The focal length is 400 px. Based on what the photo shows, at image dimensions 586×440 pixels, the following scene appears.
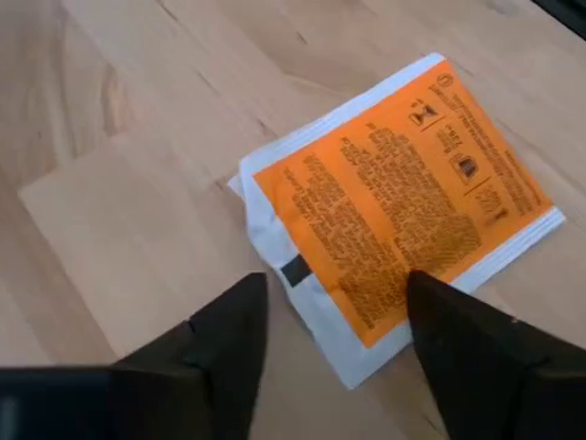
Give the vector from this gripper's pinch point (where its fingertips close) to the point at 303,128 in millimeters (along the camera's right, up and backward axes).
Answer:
(-10, 46, -2)

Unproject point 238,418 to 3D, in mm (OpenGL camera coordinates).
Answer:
(-11, -40, -79)

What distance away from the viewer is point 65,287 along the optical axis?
0.326ft

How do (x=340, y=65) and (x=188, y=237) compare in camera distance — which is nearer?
(x=188, y=237)

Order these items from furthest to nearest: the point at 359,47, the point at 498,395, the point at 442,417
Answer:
the point at 359,47 → the point at 442,417 → the point at 498,395

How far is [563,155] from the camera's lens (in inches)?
4.58

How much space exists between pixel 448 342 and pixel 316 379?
3.2cm

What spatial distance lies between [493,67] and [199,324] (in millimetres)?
120

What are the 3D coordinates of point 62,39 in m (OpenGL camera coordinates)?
(-0.073, 0.057, -0.126)

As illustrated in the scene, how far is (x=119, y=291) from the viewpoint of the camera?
0.326 ft

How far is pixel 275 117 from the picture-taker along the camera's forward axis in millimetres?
118

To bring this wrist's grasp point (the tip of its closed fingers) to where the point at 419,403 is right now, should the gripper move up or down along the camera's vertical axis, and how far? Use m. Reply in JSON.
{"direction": "down", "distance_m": 0.023}

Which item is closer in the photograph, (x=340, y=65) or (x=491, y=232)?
(x=491, y=232)

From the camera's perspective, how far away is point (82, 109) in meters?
0.118

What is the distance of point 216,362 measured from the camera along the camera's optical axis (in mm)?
64

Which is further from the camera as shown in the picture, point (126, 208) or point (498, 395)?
point (126, 208)

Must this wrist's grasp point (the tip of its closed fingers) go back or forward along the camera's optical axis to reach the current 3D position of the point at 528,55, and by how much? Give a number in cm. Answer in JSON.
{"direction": "forward", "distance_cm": 2.0}

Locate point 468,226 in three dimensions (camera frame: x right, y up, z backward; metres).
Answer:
(0.047, -0.002, -0.104)

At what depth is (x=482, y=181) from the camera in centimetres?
10.8

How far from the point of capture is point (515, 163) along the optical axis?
0.111 meters

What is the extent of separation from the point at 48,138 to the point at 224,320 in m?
0.080

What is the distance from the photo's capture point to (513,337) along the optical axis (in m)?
0.066

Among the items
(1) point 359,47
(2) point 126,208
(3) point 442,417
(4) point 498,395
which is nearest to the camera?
(4) point 498,395

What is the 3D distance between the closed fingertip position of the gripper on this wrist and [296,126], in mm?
50

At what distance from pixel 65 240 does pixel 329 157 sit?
0.238 ft

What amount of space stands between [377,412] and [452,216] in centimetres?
5.3

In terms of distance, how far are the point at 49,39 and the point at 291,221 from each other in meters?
0.098
